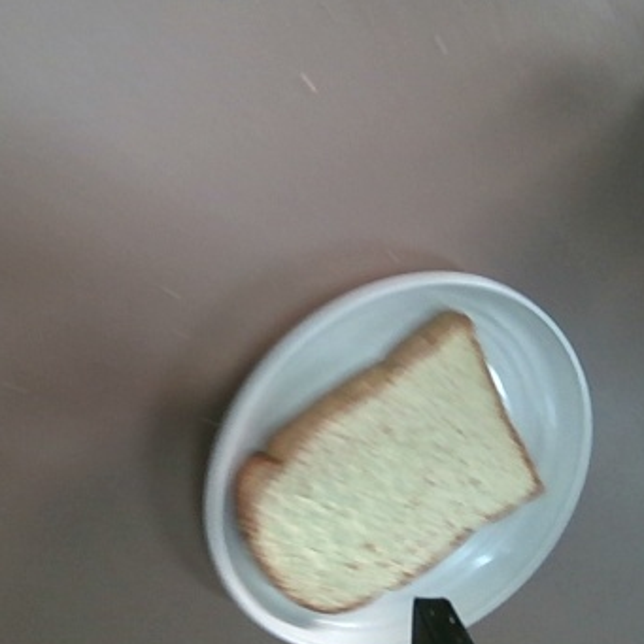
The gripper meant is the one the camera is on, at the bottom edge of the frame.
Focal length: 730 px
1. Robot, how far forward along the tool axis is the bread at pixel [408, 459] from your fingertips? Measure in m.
0.201 m
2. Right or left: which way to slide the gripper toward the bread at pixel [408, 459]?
right
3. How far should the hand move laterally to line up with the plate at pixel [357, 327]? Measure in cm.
right 6.2 cm
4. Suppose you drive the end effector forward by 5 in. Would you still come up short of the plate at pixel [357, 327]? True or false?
true
